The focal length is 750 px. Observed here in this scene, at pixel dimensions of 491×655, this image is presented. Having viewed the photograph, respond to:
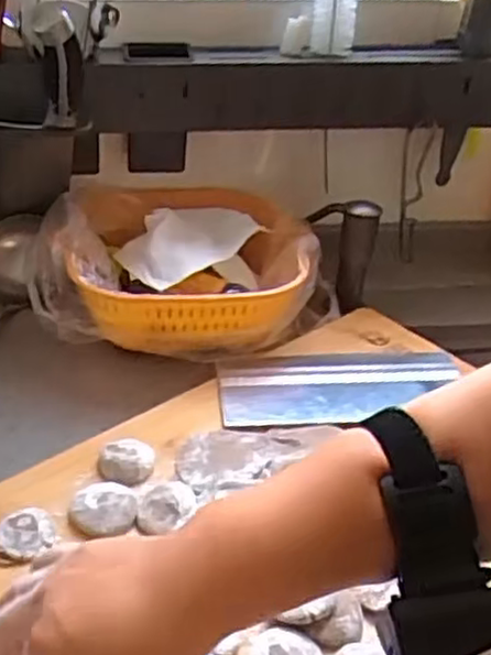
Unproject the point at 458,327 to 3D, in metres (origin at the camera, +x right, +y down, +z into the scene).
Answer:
(0.226, -0.002, 0.829)

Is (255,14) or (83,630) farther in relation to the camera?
(255,14)

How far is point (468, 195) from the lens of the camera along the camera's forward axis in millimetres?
897

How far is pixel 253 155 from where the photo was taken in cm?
79.1

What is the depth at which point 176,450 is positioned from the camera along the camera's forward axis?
58.1 centimetres

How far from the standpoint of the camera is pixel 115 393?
26.21 inches

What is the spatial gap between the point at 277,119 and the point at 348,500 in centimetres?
50.1

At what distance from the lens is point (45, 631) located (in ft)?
1.114

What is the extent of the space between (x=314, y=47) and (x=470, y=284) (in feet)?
1.114

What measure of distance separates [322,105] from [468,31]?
0.167m

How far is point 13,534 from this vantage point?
1.613ft

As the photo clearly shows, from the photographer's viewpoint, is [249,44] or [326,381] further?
[249,44]

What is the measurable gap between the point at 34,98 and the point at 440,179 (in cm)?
45.8

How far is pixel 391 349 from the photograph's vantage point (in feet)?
2.355

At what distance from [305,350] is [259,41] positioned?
0.345 metres

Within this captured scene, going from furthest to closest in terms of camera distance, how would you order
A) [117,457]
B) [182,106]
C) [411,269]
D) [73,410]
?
[411,269], [182,106], [73,410], [117,457]

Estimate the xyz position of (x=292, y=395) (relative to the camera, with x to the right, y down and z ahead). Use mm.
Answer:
(38, 56, 644)

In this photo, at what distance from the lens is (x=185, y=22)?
0.756 metres

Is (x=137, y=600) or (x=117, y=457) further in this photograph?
(x=117, y=457)

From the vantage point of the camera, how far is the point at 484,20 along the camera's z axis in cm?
75.7

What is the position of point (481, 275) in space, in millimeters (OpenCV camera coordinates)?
(277, -63, 916)

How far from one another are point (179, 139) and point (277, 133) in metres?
0.102

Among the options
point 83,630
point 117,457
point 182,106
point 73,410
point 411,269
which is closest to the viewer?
point 83,630
